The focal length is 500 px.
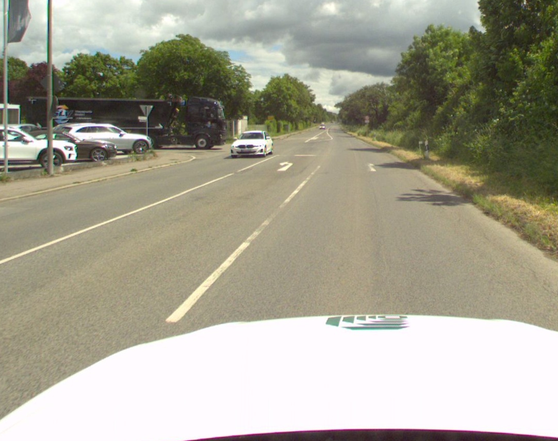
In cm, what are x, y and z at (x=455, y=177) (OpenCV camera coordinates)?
(476, -109, 1285)

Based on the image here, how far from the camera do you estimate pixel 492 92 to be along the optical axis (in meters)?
19.7

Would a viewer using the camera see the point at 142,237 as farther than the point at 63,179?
No

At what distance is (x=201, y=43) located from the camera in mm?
45223

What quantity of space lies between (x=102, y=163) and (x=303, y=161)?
829 centimetres

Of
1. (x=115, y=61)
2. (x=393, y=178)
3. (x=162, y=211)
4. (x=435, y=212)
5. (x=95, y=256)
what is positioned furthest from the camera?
(x=115, y=61)

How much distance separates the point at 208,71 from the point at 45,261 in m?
42.0

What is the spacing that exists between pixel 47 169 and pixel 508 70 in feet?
56.7

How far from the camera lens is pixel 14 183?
15916 mm

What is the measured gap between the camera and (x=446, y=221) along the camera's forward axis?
25.6 ft

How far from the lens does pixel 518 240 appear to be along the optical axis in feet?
21.0

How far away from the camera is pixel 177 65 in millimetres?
45956

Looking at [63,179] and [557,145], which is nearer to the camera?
[557,145]

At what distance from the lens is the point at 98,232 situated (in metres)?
8.10

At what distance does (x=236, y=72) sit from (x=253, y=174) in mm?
34963

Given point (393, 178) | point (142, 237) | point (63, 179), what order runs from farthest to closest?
point (63, 179)
point (393, 178)
point (142, 237)

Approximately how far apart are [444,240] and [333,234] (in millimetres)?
1535

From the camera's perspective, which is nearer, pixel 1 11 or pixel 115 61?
pixel 1 11

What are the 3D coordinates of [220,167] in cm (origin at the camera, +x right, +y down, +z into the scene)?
(-216, -212, 2031)

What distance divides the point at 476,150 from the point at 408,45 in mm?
19554

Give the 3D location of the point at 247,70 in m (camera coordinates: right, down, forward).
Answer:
(-2.98, -14.54, 48.75)

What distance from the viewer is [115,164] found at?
22.4 m

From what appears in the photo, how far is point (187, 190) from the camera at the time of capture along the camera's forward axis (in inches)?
519
